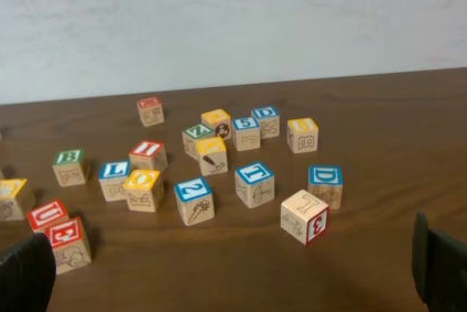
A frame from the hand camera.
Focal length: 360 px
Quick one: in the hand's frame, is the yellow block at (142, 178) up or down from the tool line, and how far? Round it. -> 11cm down
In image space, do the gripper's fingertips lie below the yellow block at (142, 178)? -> yes
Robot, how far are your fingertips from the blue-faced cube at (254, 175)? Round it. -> 26cm
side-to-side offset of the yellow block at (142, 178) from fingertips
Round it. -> 9cm left
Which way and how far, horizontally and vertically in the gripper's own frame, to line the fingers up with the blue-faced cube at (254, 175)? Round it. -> 2cm right; 11cm down
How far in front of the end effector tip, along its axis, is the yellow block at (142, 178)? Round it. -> 23cm
